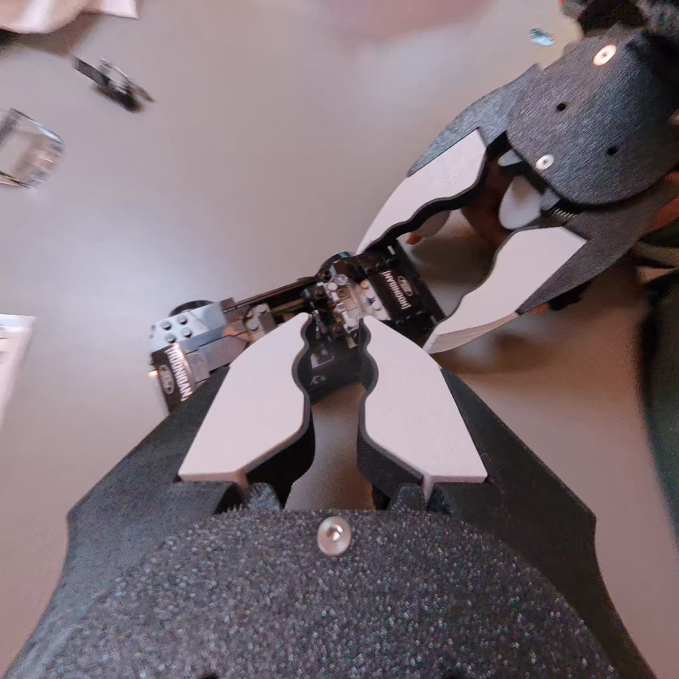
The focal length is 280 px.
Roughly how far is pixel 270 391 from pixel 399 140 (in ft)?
0.931

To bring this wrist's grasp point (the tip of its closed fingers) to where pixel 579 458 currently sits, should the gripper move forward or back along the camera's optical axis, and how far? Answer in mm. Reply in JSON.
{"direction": "forward", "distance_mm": 52}

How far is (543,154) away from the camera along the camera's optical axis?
0.434 feet

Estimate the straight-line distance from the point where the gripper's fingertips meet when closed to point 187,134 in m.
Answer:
0.212

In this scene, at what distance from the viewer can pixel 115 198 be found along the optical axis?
0.198m

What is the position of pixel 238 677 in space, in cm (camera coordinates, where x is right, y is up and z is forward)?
(-1.3, -4.2, 3.6)

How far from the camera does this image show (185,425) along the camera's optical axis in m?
0.073

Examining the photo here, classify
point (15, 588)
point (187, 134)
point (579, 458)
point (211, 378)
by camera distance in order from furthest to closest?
point (187, 134)
point (579, 458)
point (15, 588)
point (211, 378)

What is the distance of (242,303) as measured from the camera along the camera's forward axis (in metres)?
0.160

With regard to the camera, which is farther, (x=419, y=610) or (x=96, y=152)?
(x=96, y=152)

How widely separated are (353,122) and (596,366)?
29.4 centimetres

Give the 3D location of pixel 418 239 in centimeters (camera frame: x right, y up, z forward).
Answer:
(6.0, 7.6, 21.9)

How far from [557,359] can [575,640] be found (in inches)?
8.89

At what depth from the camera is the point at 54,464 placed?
14.4cm

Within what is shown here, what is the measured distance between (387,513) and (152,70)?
36.5 centimetres

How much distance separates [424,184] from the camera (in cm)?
16.6

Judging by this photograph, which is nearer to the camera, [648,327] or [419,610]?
[419,610]

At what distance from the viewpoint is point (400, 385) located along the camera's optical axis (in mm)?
87

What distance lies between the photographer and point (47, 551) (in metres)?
0.133

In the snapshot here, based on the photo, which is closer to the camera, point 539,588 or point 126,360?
point 539,588

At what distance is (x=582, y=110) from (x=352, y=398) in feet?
0.585

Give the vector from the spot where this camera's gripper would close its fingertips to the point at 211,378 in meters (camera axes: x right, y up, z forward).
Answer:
(-0.038, -0.022, -0.056)

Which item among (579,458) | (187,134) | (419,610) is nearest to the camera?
(419,610)

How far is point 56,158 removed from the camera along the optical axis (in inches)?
7.89

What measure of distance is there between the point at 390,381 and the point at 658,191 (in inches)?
5.40

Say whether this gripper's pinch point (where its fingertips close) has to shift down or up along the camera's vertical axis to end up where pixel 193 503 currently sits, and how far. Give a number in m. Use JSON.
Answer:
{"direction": "down", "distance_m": 0.042}

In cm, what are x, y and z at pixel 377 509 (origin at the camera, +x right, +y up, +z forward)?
(2.2, -9.7, 16.4)
